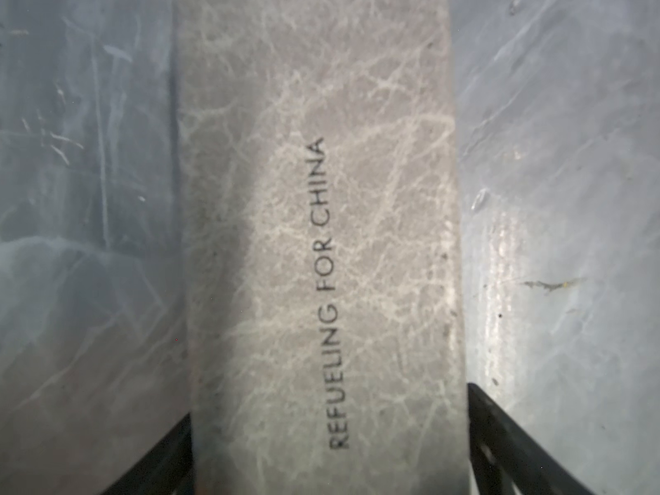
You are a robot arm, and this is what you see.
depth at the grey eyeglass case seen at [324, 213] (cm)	6
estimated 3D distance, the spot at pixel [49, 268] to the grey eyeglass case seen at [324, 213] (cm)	11
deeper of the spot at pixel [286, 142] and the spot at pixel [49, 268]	spot at pixel [49, 268]
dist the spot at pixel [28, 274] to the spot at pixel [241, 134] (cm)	10
